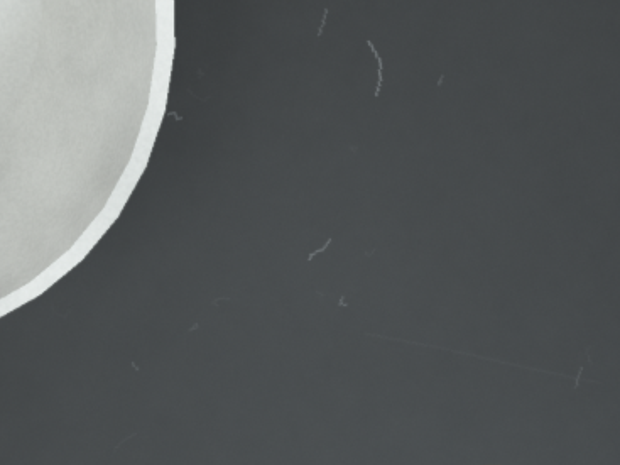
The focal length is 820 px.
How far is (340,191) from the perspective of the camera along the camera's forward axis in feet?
0.632

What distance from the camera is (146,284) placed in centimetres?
19.5

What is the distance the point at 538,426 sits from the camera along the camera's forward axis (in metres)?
0.221

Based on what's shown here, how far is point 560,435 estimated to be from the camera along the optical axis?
0.730 ft

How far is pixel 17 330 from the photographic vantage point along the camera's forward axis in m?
0.196

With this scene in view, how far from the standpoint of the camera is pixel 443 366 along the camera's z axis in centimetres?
21.2

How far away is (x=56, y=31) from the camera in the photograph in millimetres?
166

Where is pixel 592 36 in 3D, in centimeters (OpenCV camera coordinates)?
(6.2, -4.3, 18.7)

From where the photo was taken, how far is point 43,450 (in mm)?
208

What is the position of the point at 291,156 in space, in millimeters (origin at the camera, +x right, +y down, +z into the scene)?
(-5, -17, 188)

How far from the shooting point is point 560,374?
21.6cm
